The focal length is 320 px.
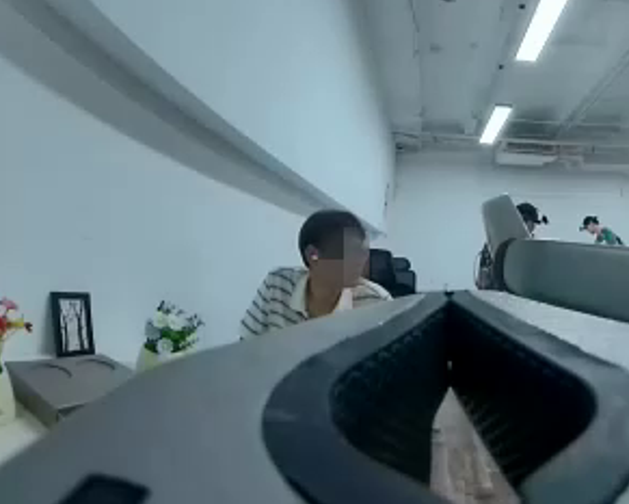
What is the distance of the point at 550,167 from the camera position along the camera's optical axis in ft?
13.771

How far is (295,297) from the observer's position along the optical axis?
4.121 ft

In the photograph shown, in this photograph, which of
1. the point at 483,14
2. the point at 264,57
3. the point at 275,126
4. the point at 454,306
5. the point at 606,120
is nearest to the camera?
the point at 454,306

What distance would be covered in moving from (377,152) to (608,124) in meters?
3.797

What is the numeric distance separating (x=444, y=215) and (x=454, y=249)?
1.845 ft

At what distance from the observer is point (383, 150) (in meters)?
4.151

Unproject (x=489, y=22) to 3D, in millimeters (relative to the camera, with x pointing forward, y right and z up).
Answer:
(2201, 1525, 2092)

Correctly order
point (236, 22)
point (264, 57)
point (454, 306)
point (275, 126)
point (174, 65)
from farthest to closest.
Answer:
point (275, 126) > point (264, 57) > point (236, 22) > point (174, 65) > point (454, 306)

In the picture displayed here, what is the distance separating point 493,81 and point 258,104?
131.88 inches

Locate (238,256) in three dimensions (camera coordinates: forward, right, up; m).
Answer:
(1.614, -0.343, -0.025)

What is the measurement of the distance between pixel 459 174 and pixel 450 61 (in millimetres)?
2182

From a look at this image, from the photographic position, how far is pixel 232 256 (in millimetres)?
1568

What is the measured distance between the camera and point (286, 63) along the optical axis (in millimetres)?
1360

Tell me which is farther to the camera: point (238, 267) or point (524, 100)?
point (524, 100)

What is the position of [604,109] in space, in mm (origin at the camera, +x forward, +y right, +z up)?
(3019, 3951, 1761)

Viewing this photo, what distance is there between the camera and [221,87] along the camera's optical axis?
1004 millimetres

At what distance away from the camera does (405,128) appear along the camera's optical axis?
184.13 inches

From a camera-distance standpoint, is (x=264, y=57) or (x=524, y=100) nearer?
(x=264, y=57)

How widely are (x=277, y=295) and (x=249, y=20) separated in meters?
0.984

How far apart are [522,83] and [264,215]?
3.464 metres

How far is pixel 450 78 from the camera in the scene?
3.305m

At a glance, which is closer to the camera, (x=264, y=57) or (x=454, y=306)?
(x=454, y=306)

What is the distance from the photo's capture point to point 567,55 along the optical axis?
7.439ft
